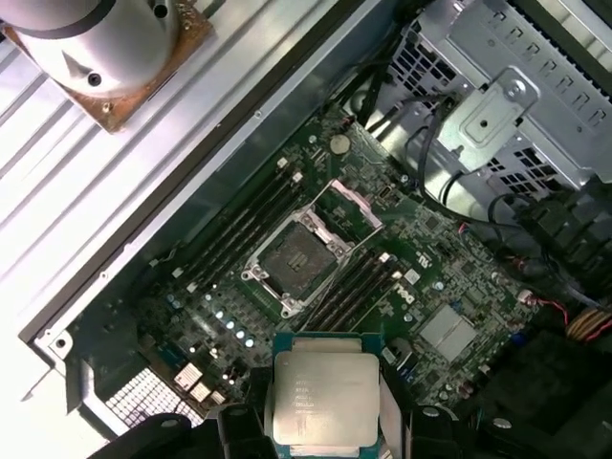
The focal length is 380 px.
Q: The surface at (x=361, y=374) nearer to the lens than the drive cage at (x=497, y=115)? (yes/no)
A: Yes.
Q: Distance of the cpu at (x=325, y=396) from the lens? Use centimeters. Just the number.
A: 15.1
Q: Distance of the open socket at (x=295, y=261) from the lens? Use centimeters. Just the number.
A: 38.1
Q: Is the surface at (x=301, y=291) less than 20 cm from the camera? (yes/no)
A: No.
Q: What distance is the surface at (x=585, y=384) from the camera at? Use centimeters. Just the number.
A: 28.2
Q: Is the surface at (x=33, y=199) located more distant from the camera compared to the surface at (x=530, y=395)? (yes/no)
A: Yes.
